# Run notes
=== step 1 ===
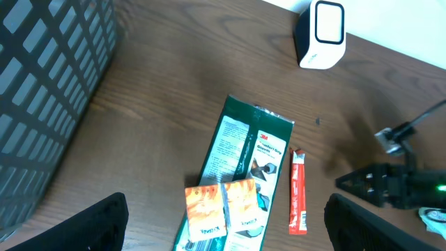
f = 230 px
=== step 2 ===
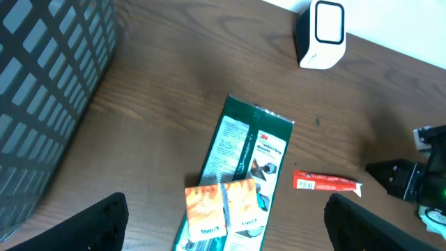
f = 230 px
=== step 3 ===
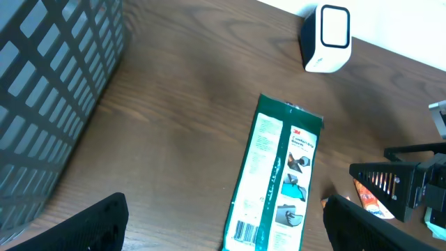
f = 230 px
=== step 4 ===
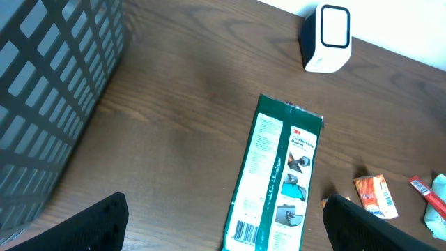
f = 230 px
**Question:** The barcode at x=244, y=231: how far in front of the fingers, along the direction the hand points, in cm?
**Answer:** 18.1 cm.

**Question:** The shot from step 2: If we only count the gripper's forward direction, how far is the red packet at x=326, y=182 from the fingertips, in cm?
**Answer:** 27.4 cm.

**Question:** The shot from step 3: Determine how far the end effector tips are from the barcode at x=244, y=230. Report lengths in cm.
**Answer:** 30.2 cm.

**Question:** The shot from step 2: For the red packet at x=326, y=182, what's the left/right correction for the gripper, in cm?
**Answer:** 19.7 cm right.

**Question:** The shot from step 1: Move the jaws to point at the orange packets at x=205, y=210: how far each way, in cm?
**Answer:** 2.8 cm left and 18.5 cm down.

